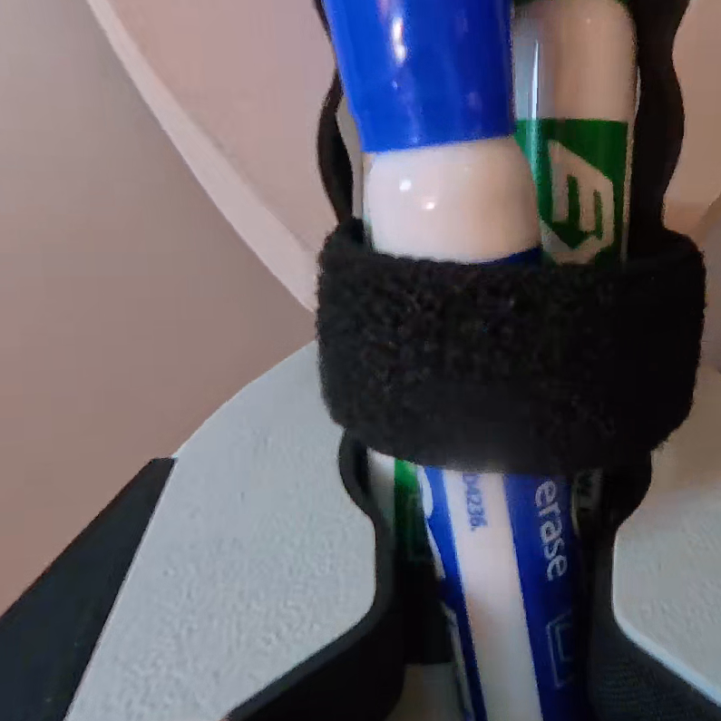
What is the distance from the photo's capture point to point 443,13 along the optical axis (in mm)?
58

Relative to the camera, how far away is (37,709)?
7.0cm

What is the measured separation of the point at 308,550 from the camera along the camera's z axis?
0.082 metres

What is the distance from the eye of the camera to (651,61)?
0.272 feet

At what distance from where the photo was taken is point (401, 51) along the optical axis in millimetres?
60

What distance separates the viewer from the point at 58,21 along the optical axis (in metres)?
0.208

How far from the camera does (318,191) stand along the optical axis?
0.298 ft
